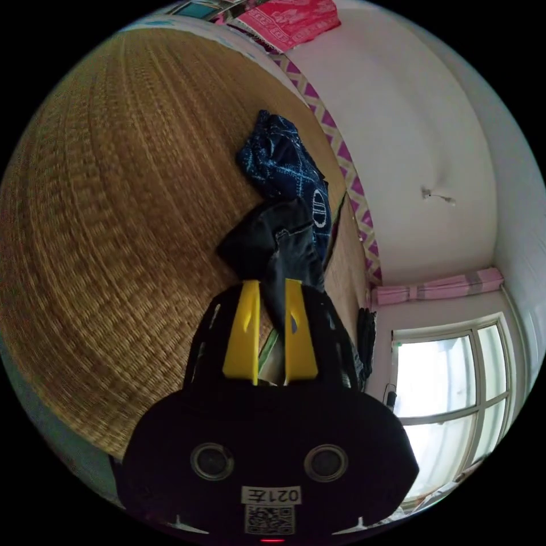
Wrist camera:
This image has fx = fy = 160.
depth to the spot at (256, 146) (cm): 19.1
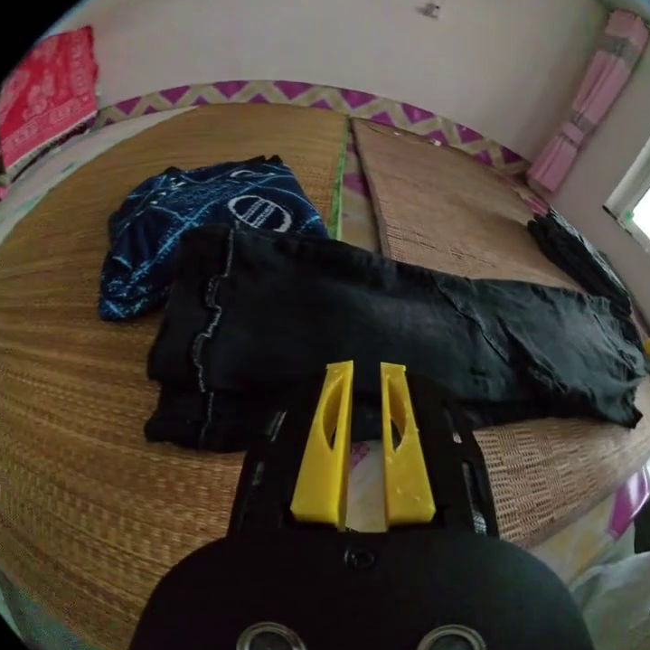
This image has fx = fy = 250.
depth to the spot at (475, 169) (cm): 116.3
